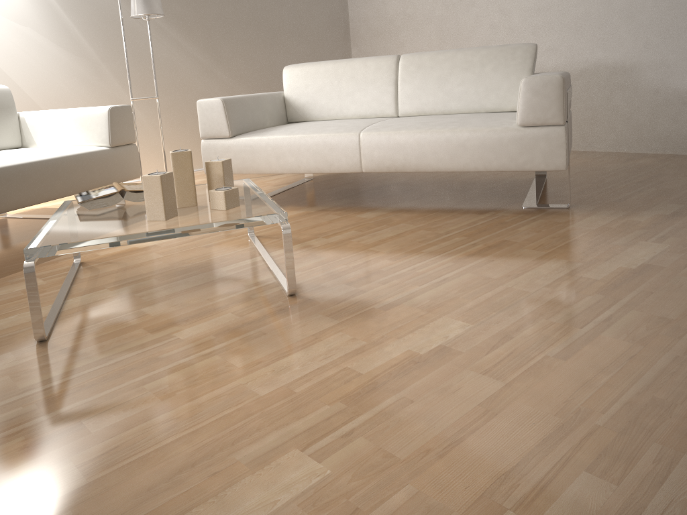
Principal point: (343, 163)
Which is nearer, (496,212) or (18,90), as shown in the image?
(496,212)

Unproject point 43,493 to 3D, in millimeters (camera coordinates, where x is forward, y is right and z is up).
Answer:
(945, -483, -530)

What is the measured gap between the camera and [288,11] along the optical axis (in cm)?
515

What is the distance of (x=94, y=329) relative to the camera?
1.60m

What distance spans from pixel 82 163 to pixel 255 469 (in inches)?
84.9

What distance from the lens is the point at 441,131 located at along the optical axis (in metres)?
2.55

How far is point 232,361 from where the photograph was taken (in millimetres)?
1352

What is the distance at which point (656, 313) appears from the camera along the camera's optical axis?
4.70ft

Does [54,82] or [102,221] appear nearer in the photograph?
[102,221]

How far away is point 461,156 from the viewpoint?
252 centimetres

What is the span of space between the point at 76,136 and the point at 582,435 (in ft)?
9.02

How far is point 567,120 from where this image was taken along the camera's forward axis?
8.36 feet

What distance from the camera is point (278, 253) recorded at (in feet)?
7.17

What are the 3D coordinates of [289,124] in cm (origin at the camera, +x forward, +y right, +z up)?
(329, -30, 22)

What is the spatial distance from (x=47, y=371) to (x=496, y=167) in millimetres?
1793

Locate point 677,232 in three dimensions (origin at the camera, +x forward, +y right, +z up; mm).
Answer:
(2072, 1179, -243)

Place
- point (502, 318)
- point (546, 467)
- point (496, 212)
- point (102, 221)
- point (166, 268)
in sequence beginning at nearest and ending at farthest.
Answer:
point (546, 467), point (502, 318), point (102, 221), point (166, 268), point (496, 212)

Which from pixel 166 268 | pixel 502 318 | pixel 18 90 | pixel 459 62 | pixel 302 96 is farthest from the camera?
pixel 18 90

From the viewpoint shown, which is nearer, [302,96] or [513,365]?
[513,365]

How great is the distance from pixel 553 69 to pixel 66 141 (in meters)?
3.21

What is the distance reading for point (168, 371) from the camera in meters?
1.32

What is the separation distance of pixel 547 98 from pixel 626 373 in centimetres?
139

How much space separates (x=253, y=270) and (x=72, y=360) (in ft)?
2.26
